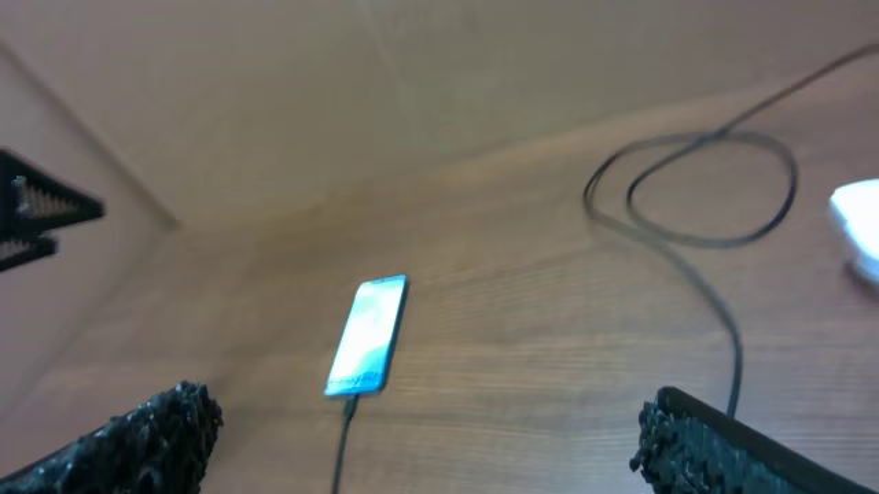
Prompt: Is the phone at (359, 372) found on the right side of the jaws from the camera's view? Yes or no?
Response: No

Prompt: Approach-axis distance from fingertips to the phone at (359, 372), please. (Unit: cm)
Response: 31.7 cm more.

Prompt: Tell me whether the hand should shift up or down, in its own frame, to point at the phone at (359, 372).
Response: Shift down.

